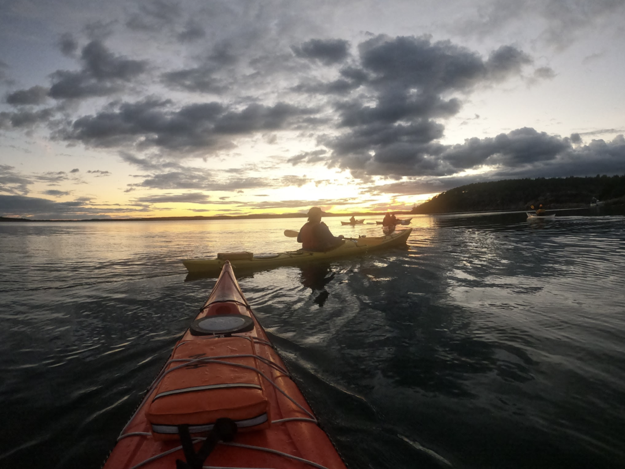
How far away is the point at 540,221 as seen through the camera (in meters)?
34.0

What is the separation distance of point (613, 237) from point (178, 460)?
2202 centimetres

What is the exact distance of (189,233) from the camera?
4630 cm

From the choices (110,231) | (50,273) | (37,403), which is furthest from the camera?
(110,231)

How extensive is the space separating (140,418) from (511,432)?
3.43 m

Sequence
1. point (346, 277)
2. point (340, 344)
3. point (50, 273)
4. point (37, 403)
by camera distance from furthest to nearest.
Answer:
point (50, 273), point (346, 277), point (340, 344), point (37, 403)

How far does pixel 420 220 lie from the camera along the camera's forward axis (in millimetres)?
64572

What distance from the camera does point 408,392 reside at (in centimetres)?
399

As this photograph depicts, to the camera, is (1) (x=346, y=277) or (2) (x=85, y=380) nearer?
(2) (x=85, y=380)

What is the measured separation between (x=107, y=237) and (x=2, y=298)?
32055 millimetres

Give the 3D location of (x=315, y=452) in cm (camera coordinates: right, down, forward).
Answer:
(2, 146, 217)

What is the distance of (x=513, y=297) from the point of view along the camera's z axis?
24.0 feet

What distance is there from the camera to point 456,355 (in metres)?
4.82

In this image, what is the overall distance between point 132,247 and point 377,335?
23565 mm

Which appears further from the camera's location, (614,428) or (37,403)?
(37,403)

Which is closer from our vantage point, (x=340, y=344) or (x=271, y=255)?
(x=340, y=344)

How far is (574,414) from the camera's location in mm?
3332

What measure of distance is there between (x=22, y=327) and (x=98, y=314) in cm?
129

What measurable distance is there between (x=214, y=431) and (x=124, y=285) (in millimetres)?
10299

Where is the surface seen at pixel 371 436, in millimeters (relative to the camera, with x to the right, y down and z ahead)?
(604, 2049, 3266)

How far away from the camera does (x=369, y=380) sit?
4.31m

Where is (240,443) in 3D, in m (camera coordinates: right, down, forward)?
(-0.46, 1.36, 2.14)

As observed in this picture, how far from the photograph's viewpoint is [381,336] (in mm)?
5710
